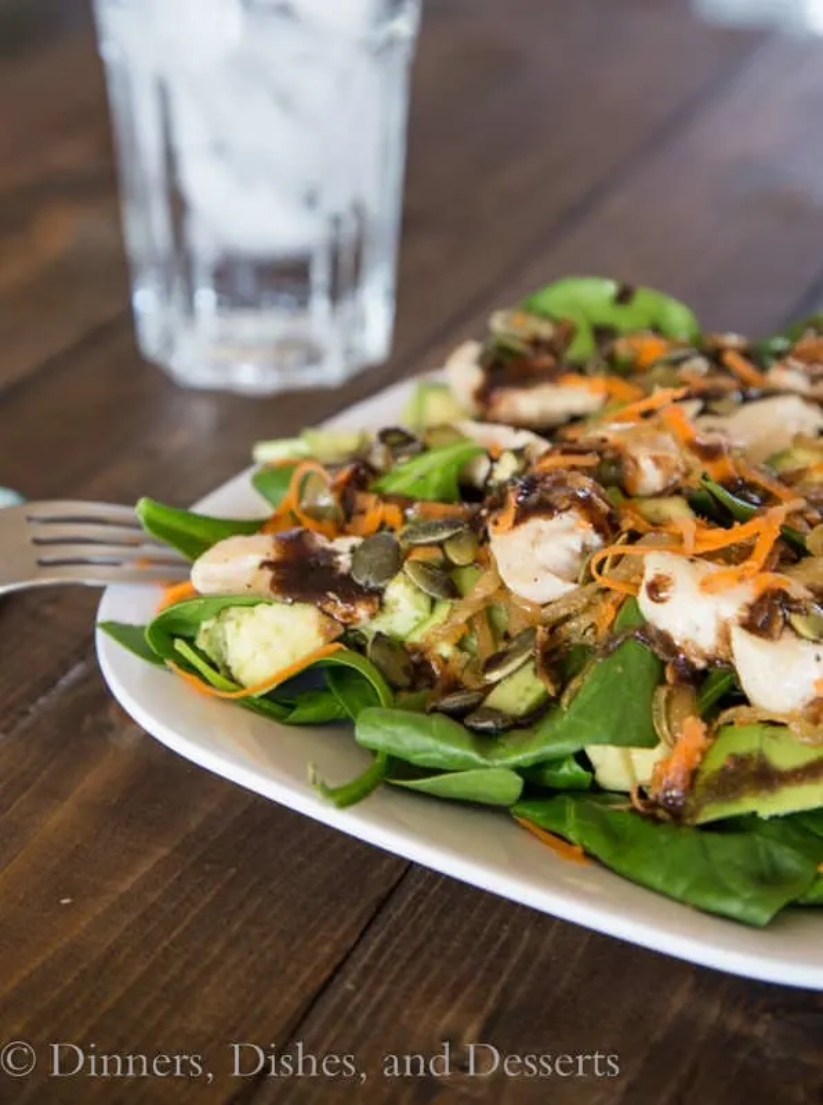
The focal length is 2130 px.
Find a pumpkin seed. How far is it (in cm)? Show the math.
Position in the image: (432, 531)
Edges: (401, 536), (466, 525)
Span in the image = √((466 − 401)² + (536 − 525)²) = 66 px
Physical span ≈ 1.3 cm
Depth = focal length × physical span / span in the image = 2130 × 1.3 / 66 = 42.0 cm
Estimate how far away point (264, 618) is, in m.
0.395
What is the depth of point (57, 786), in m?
0.404
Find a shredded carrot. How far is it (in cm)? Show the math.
Position in the image: (257, 685)
Edges: (189, 685), (341, 647)
Span in the image = √((341 − 189)² + (685 − 647)²) = 157 px
Physical span ≈ 2.9 cm
Depth = focal length × physical span / span in the image = 2130 × 2.9 / 157 = 39.3 cm
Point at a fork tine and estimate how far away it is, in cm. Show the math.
Position in the image: (109, 573)
Edges: (35, 578), (187, 573)
Span in the image = √((187 − 35)² + (578 − 573)²) = 152 px
Physical span ≈ 3.0 cm
Depth = focal length × physical span / span in the image = 2130 × 3.0 / 152 = 42.0 cm
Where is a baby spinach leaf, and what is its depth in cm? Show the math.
Position in the image: (611, 311)
Edges: (524, 301), (696, 321)
Span in the image = √((696 − 524)² + (321 − 301)²) = 173 px
Physical span ≈ 4.2 cm
Depth = focal length × physical span / span in the image = 2130 × 4.2 / 173 = 51.7 cm
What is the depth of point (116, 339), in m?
0.578
